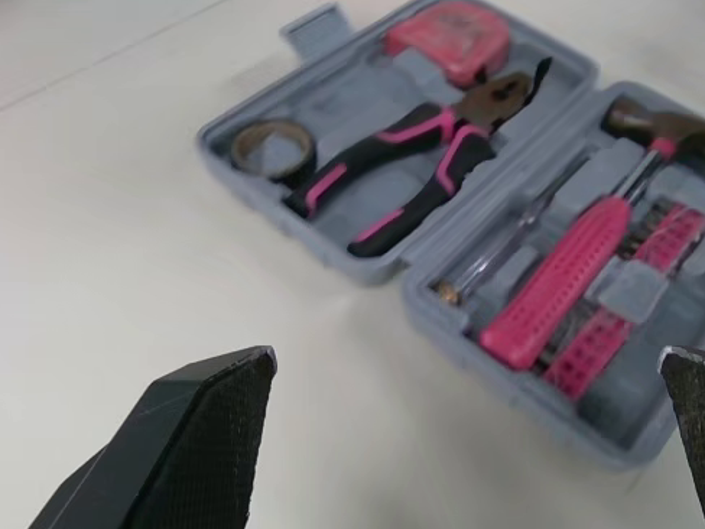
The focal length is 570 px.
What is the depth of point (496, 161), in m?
0.276
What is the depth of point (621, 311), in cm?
23.8
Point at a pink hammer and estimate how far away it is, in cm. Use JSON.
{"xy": [604, 249], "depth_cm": 25.6}
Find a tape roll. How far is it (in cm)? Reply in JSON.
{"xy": [273, 151], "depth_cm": 28.3}
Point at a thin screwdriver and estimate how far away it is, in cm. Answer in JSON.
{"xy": [512, 243], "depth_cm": 26.0}
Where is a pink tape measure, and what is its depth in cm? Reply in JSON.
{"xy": [447, 26], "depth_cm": 32.6}
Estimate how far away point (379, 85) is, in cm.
31.3
